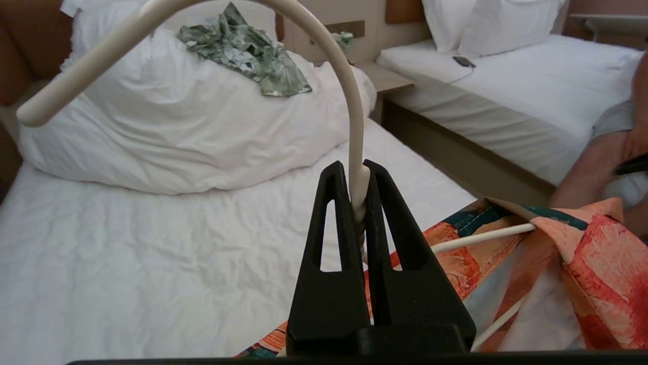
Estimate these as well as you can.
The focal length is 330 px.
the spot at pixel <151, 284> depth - 683 millimetres
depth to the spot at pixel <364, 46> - 1957 millimetres
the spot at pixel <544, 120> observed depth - 1248 millimetres
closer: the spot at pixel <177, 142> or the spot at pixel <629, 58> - The spot at pixel <177, 142>
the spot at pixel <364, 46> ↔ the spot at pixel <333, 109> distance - 1110 millimetres
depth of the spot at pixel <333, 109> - 1044 millimetres
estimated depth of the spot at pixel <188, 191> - 899 millimetres
